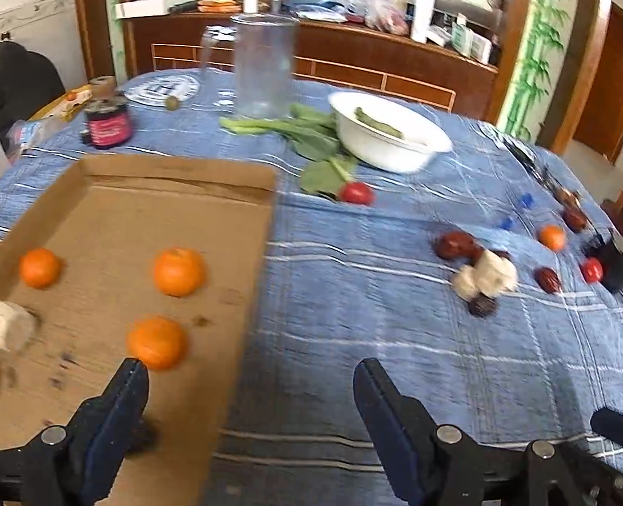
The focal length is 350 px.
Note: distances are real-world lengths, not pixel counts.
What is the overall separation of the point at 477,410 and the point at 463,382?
23 mm

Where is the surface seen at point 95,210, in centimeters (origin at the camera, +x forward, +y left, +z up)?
(28.5, 20.2, 4.3)

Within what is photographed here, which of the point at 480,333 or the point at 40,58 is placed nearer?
the point at 480,333

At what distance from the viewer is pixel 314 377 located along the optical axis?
8.27 inches

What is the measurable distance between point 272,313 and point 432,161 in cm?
31.9

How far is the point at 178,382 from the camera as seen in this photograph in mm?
189

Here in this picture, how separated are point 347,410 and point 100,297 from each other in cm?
18.8

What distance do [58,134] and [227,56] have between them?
2.298 feet

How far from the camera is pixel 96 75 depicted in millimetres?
1130

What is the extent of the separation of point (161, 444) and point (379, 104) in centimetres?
44.8

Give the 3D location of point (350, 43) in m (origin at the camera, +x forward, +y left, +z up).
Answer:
(0.814, -0.125, 0.553)

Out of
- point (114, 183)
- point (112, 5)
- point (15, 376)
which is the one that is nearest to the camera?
point (15, 376)

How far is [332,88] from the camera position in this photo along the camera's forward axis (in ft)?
1.868

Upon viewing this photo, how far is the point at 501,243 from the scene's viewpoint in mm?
329

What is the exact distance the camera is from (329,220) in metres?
0.320

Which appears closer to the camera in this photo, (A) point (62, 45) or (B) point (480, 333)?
(B) point (480, 333)

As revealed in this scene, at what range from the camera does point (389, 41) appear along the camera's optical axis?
79.0cm

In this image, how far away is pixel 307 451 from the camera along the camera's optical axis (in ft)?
0.577

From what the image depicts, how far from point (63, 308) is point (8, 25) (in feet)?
4.774

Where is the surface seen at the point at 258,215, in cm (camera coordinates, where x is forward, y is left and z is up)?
(30.8, 4.7, 3.4)

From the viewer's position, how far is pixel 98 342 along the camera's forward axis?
0.194 metres

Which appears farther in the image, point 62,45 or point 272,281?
point 62,45

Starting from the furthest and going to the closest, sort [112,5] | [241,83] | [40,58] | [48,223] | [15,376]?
[112,5] > [40,58] > [241,83] > [48,223] > [15,376]
